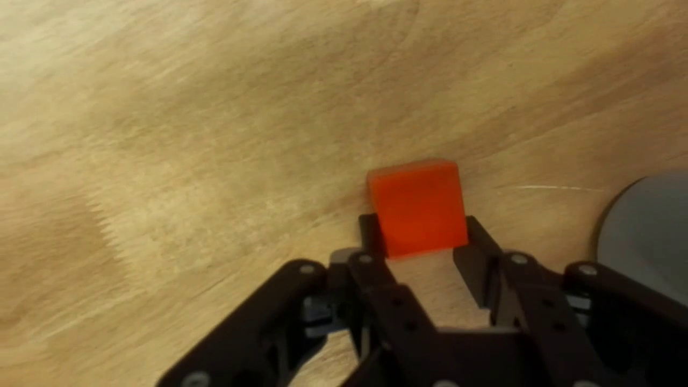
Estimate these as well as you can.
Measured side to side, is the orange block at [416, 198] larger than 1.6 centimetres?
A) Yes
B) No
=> A)
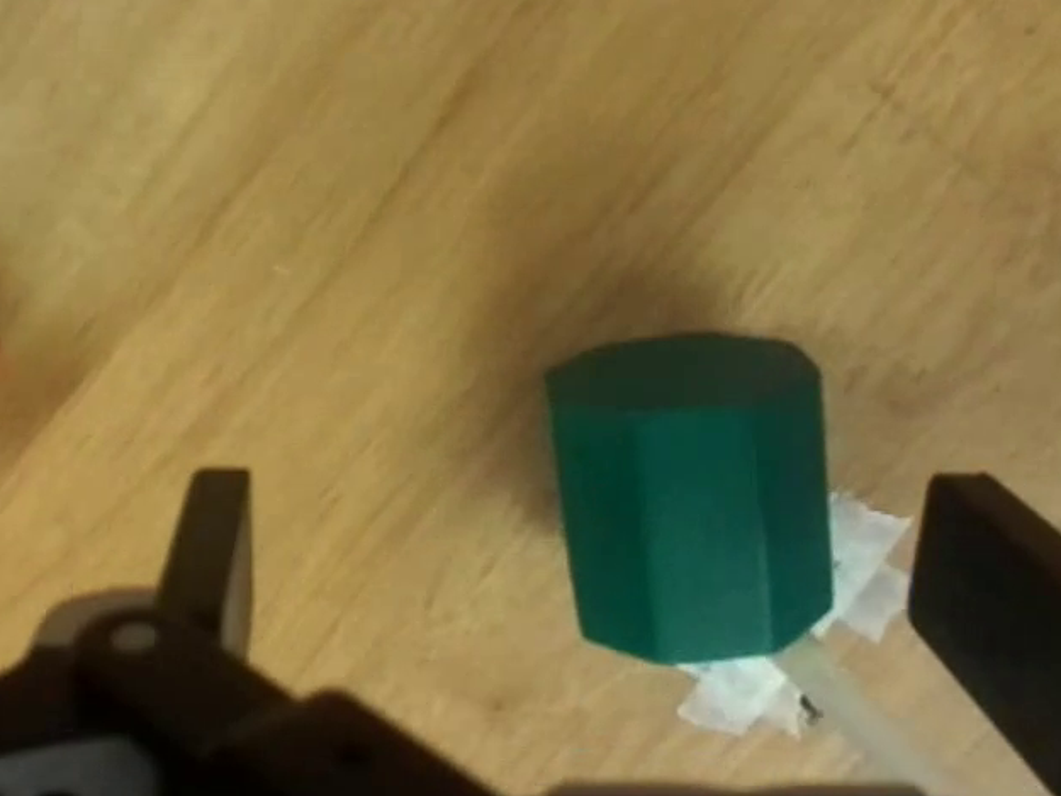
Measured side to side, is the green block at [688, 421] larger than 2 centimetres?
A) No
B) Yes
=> B)
